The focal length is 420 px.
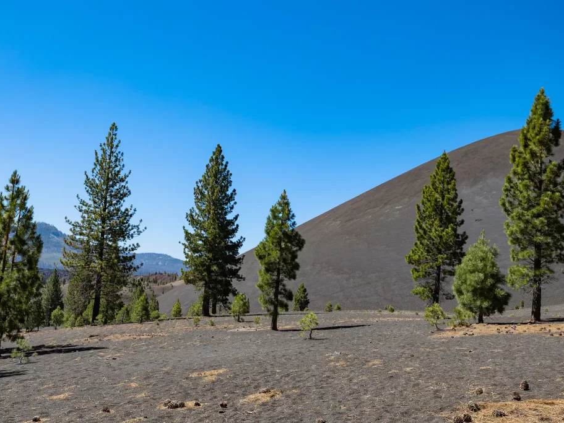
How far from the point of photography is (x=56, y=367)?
667 inches

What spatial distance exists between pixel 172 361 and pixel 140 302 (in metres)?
45.3

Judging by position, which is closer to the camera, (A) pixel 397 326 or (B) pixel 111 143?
(A) pixel 397 326

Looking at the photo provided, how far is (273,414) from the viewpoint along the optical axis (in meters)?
8.97

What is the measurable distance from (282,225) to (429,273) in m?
19.0

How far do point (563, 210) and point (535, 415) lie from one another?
69.0 ft

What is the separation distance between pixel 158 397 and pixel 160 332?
19983mm

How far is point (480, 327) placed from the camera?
21.9 meters

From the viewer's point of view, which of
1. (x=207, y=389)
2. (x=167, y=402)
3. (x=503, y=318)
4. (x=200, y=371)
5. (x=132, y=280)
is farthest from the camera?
(x=132, y=280)

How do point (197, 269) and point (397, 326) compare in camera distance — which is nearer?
point (397, 326)

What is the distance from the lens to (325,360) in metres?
15.1

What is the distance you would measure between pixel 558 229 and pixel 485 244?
144 inches

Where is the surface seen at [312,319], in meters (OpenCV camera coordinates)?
(1.65, 5.80, 22.70)

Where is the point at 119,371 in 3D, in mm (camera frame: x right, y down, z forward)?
(-5967, 5850, 15270)

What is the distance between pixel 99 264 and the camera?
36.8m

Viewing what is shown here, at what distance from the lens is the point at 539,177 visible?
79.2 feet

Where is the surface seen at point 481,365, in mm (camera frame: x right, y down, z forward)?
(5769, 4452, 12349)

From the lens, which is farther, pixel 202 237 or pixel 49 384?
pixel 202 237

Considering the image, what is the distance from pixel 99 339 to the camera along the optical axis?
26.7m

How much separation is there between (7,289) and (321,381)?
53.2 feet

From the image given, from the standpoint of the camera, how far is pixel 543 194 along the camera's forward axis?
2331cm

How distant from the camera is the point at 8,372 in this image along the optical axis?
16.3 m

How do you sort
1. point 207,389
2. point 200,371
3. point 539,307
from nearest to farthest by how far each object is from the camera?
1. point 207,389
2. point 200,371
3. point 539,307
